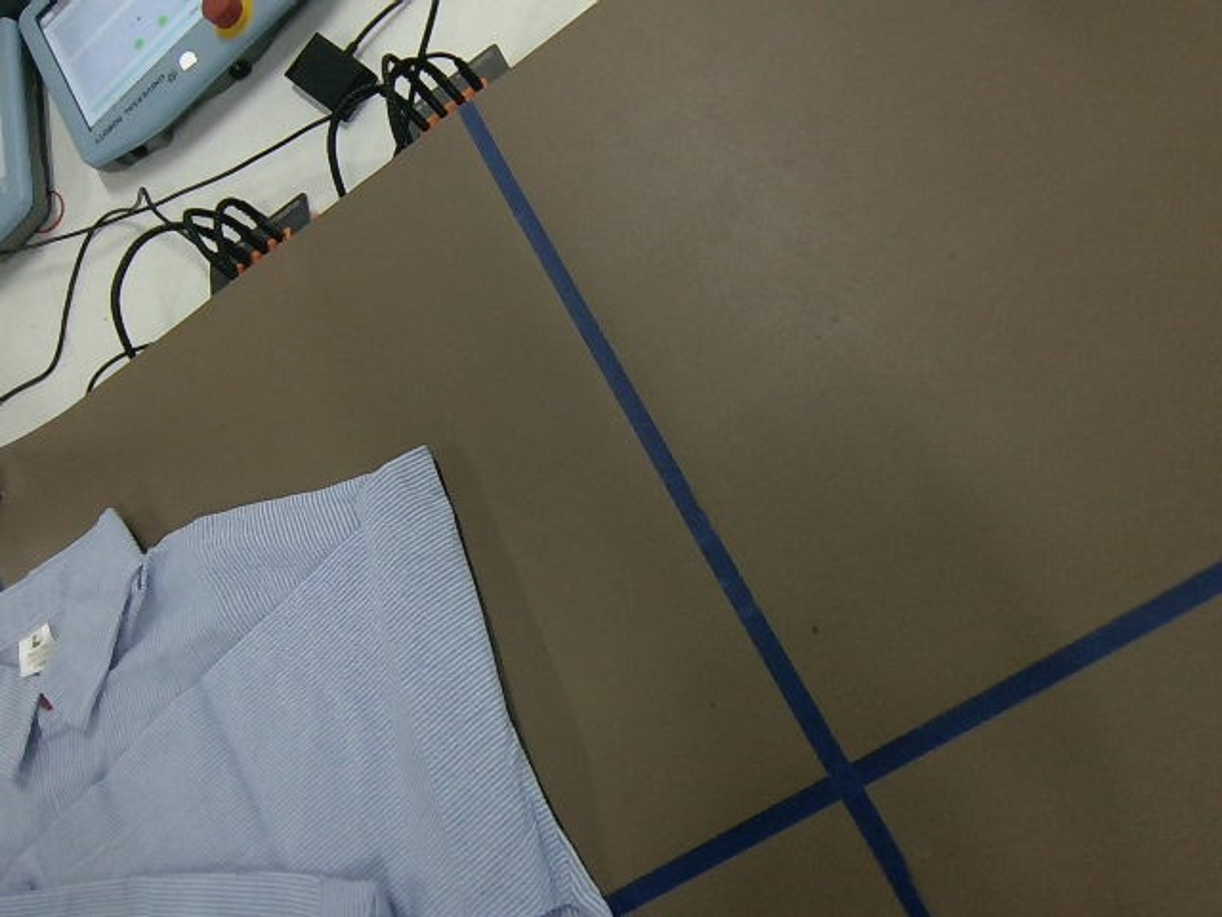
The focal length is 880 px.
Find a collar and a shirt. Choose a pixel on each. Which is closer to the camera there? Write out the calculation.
Collar: pixel (79, 591), depth: about 50.8 cm
Shirt: pixel (340, 746), depth: about 43.2 cm
Depths: 43.2 < 50.8
Closer to the camera: shirt
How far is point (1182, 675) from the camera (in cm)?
32.7
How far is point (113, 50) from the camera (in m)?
0.733
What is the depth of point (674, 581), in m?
0.399
